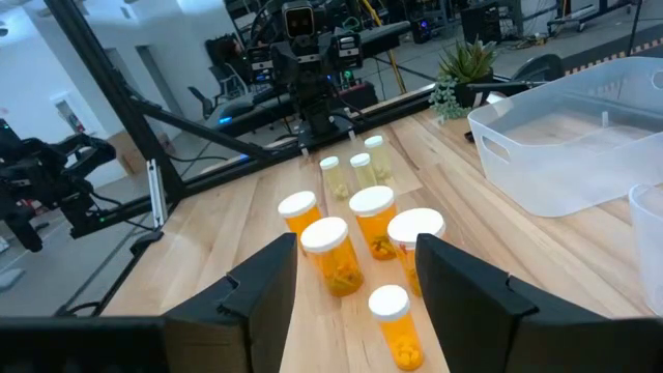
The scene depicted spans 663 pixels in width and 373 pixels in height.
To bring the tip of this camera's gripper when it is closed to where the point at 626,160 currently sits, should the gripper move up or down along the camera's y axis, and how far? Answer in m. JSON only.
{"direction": "up", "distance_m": 0.044}

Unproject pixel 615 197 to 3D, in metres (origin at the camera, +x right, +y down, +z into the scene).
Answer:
(0.266, 0.008, 0.309)

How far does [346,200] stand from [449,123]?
0.26 meters

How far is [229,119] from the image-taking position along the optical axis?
1102 millimetres

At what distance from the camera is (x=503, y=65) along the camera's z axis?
3.42 m

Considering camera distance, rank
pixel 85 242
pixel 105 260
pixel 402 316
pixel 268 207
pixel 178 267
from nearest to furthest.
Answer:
pixel 402 316 < pixel 178 267 < pixel 268 207 < pixel 105 260 < pixel 85 242

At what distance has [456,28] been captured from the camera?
4410mm

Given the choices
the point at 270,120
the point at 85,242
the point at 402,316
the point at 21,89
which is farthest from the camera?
the point at 21,89

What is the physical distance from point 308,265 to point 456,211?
0.18 metres

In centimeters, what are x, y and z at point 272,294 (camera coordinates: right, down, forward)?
(-1.3, 2.3, 7.4)

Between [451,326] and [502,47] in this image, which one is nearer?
[451,326]

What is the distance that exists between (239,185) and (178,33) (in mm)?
4288

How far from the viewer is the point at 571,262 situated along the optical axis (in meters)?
0.27

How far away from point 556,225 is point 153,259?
55.2cm

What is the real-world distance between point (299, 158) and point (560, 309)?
2.243 feet

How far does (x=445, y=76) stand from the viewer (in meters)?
0.62

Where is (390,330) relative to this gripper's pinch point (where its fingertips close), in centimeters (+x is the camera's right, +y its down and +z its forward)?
(2.9, 7.6, 11.6)

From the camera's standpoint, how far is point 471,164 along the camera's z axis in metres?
0.45

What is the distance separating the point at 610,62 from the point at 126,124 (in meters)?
0.79

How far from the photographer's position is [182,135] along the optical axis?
31.11 inches

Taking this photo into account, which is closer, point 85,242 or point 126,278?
point 126,278

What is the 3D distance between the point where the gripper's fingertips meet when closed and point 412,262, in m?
0.17

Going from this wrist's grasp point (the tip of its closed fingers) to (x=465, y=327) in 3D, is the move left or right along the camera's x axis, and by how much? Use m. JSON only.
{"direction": "right", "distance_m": 0.020}

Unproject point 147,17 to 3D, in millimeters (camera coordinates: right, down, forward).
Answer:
(-2206, -2071, 3988)

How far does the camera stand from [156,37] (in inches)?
160.65

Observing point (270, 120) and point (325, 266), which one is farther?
point (270, 120)

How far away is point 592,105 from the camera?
0.40 metres
